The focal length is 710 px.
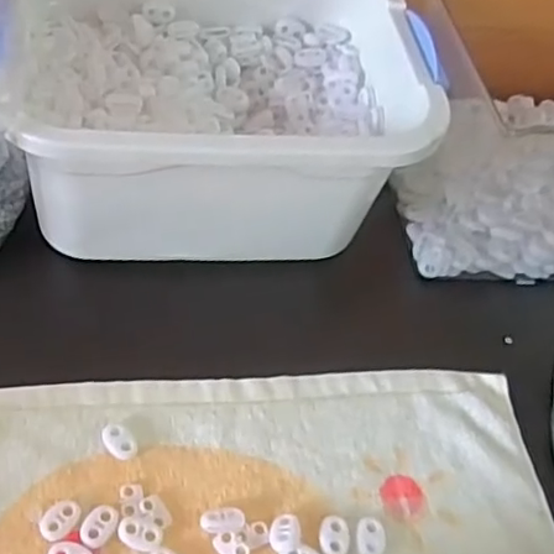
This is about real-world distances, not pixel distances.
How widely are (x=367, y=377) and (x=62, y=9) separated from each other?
306 millimetres

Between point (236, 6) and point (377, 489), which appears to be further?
point (236, 6)

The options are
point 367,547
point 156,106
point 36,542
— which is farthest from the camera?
point 156,106

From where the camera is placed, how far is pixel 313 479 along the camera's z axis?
0.389 metres

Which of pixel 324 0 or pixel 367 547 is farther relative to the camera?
pixel 324 0

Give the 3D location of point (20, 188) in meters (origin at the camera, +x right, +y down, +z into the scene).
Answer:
(-0.159, -0.055, 0.428)

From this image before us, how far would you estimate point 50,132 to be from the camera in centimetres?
34.4

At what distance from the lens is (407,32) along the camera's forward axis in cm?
46.1

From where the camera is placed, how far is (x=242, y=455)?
38.8 cm

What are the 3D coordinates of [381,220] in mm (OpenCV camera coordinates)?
(71, -39, 512)

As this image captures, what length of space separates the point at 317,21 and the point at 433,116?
152 millimetres

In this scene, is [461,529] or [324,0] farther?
[324,0]

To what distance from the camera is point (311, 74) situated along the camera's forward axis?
50.6cm

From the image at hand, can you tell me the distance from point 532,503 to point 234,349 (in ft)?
0.758

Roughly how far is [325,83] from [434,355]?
0.201m

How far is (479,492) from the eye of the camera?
404 mm

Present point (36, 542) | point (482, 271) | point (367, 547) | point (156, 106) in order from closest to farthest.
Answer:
point (36, 542)
point (367, 547)
point (156, 106)
point (482, 271)

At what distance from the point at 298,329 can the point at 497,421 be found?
15.9 centimetres

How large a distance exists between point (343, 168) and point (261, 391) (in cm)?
13.4

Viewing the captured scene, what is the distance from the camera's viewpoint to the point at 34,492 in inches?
13.73

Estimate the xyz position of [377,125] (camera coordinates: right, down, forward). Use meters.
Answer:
(0.062, -0.095, 0.465)

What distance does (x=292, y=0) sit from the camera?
514 mm

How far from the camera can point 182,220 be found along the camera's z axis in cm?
42.4
